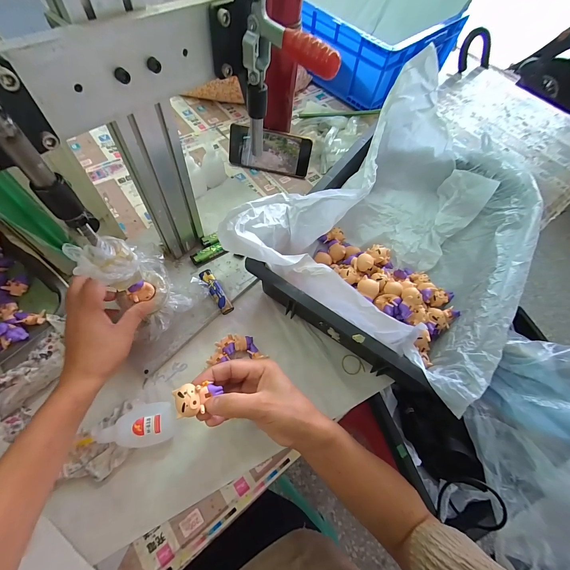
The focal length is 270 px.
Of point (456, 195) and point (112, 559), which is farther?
point (456, 195)

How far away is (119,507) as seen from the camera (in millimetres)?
308

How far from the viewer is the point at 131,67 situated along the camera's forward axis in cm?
22.3

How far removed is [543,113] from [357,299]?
36.64 inches

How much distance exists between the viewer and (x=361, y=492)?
1.013 feet

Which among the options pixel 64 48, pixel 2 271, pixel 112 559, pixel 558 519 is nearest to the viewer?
pixel 64 48

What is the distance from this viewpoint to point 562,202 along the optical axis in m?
0.63

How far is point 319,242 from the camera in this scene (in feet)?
1.61

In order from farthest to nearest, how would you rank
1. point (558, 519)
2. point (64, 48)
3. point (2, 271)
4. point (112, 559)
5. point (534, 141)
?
point (534, 141), point (558, 519), point (2, 271), point (112, 559), point (64, 48)

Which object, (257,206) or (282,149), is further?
(282,149)

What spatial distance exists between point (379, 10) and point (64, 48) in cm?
93.3

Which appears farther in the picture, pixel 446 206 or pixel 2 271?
pixel 446 206

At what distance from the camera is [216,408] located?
0.884 feet

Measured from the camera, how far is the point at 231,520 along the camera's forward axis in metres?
0.32

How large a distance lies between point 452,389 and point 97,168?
27.23 inches

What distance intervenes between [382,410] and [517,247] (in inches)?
13.89

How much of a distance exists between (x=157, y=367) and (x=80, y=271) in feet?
0.56

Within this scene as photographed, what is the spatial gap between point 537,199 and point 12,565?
29.68 inches

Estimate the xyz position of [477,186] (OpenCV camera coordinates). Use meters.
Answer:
(0.340, -0.175, 0.487)

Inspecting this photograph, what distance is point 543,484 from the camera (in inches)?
17.83

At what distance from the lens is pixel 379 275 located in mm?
411

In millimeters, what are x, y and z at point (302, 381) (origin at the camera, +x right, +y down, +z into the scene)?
(26, 139, 396)

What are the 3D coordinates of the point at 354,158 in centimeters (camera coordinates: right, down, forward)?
(12.2, -22.3, 48.6)
